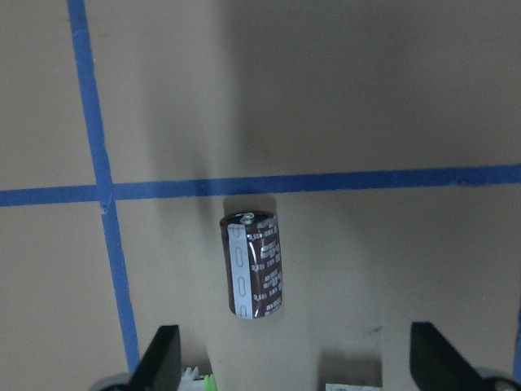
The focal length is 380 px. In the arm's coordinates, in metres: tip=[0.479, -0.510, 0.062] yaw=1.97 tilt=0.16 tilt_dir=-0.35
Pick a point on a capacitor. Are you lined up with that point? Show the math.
Capacitor: pixel (251, 265)
Spot straight below the gripper: (295, 273)
Error right in the image ≈ -0.021 m
Error up in the image ≈ 0.017 m
Image right, in the arm's axes = (cos(yaw), sin(yaw)) = (cos(1.97), sin(1.97)) = (-0.389, 0.921)
Image up, in the arm's axes = (-sin(yaw), cos(yaw)) = (-0.921, -0.389)
Move = error right × image right + error up × image up = -0.021 × (-0.389, 0.921) + 0.017 × (-0.921, -0.389) = (-0.007, -0.026) m
New position = tip + move = (0.479, -0.510) + (-0.007, -0.026) = (0.472, -0.536) m
Distance to move = √((-0.007)² + (-0.026)²) = 0.027 m
Lined up (within 0.02 m)? 0.027 ≥ 0.02, so no
